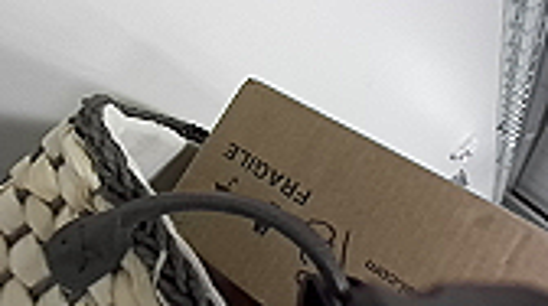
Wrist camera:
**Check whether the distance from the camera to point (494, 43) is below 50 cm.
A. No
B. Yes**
A.

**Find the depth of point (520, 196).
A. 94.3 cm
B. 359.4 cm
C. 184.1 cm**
B.

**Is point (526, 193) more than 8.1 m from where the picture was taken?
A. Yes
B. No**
B.

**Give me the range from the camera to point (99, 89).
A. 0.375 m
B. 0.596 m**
A.

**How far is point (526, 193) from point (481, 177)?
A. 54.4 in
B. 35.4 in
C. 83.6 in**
C.

